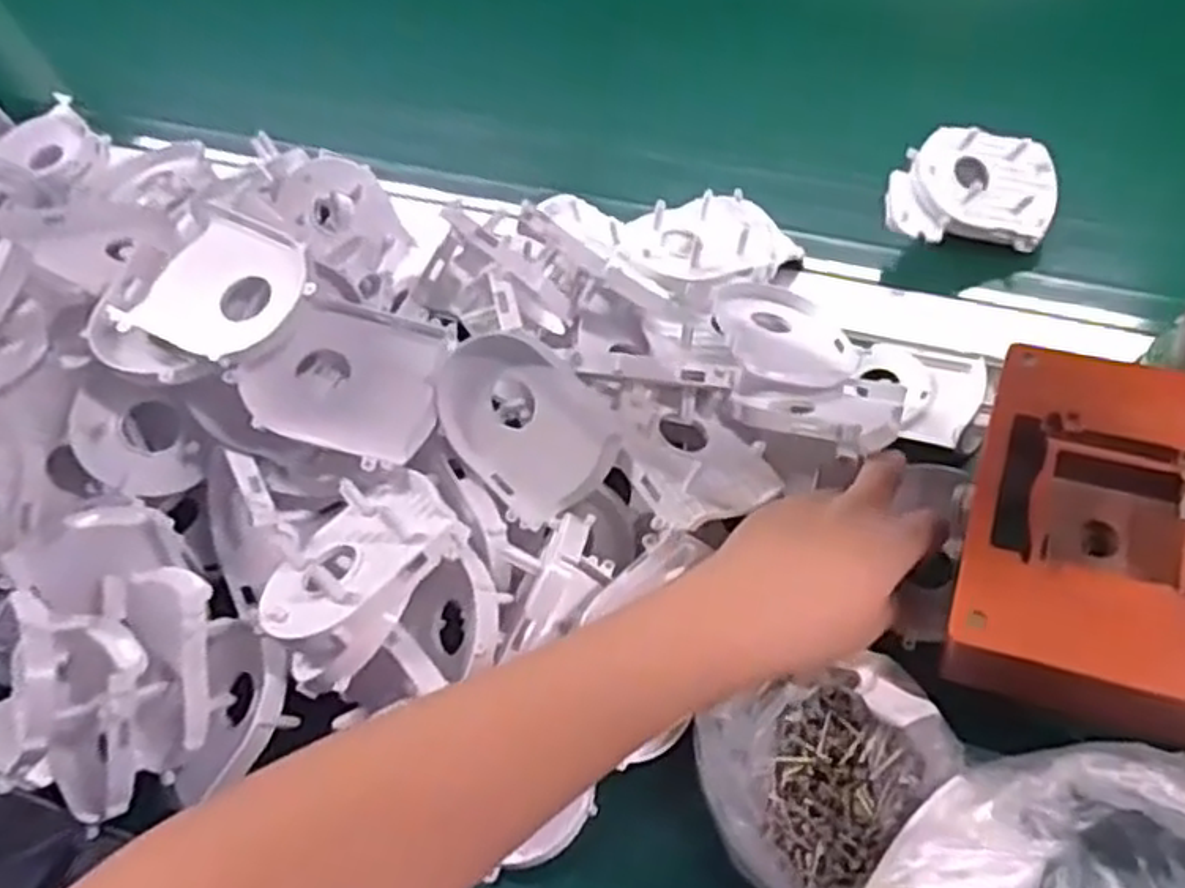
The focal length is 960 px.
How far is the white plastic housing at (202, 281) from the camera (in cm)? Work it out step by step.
Endpoints: (119, 324), (304, 253)
Physical size ≈ 8.7 cm
Apparent size = √((304 - 119)² + (324 - 253)²) = 198 px
Distance from the camera = focal length · physical size / apparent size = 960 · 8.7 / 198 = 42.2 cm
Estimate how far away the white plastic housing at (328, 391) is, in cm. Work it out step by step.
Endpoints: (232, 369), (435, 426)
Physical size ≈ 9.3 cm
Apparent size = √((435 - 232)² + (426 - 369)²) = 211 px
Distance from the camera = focal length · physical size / apparent size = 960 · 9.3 / 211 = 42.3 cm
